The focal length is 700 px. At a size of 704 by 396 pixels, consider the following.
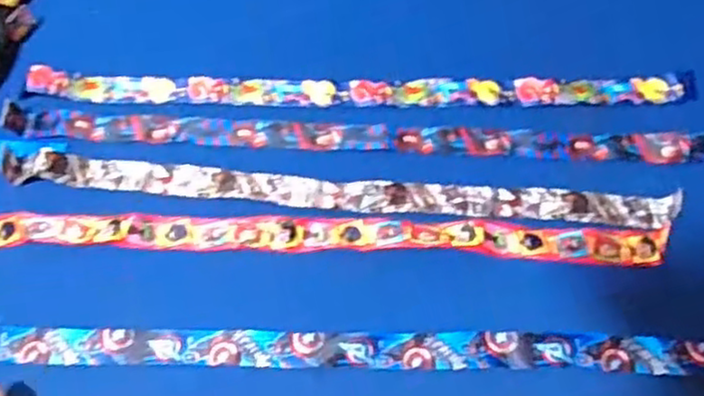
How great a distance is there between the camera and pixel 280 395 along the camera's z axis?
15.08 inches

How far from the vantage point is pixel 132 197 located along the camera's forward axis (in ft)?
1.407

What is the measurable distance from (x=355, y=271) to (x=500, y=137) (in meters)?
0.130

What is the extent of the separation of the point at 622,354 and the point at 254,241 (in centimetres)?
21.5

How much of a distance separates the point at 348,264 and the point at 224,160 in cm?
10.3

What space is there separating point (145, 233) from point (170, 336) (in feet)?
0.215

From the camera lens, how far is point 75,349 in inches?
15.25

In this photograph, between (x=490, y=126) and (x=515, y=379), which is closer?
(x=515, y=379)

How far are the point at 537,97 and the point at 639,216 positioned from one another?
9.8cm

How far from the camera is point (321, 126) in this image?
454 millimetres

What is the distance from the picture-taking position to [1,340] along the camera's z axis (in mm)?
389

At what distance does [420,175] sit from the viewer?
44.4 centimetres

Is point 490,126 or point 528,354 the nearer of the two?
point 528,354

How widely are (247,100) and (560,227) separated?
0.213 metres

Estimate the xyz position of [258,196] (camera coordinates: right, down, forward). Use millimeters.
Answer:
(-57, -1, 429)

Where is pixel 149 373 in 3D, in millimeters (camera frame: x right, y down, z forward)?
(-113, 98, 384)

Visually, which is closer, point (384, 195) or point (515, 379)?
point (515, 379)

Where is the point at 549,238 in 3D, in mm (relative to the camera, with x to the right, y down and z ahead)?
(116, 24, 428)

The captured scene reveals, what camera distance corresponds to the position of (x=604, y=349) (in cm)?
40.1

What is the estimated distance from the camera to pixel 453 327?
16.70 inches

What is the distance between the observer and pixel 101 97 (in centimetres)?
45.9
